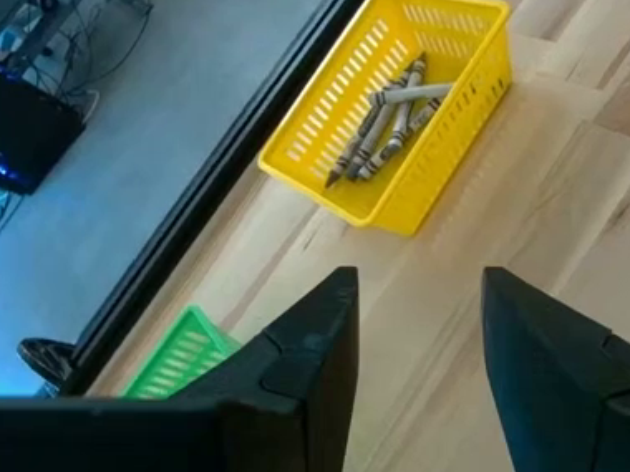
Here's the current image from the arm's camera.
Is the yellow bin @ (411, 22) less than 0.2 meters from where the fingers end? No
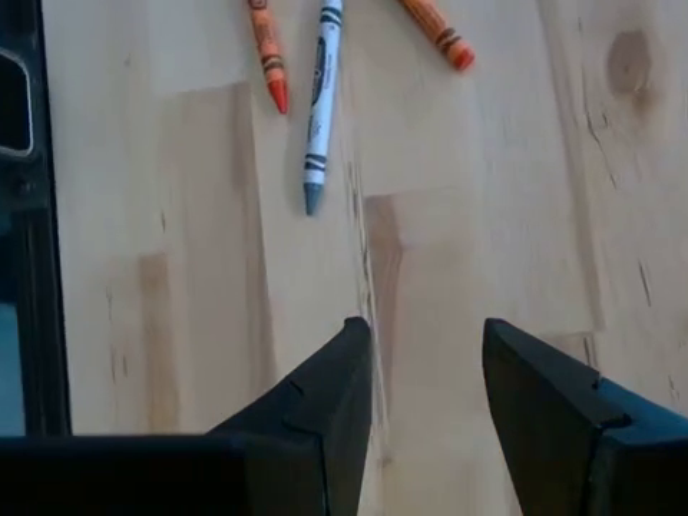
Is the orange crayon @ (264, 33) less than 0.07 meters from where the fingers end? No
